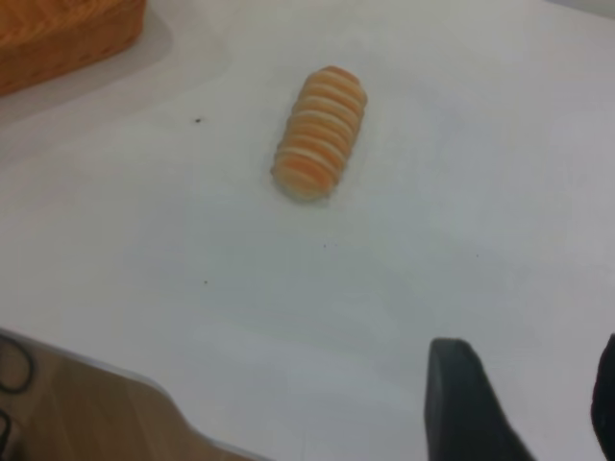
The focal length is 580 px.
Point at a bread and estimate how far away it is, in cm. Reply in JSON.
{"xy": [319, 134], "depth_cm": 50.1}
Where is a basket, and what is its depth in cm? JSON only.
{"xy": [58, 39], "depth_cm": 50.7}
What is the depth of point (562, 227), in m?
0.523
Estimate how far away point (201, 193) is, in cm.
51.0
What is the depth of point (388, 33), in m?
0.641
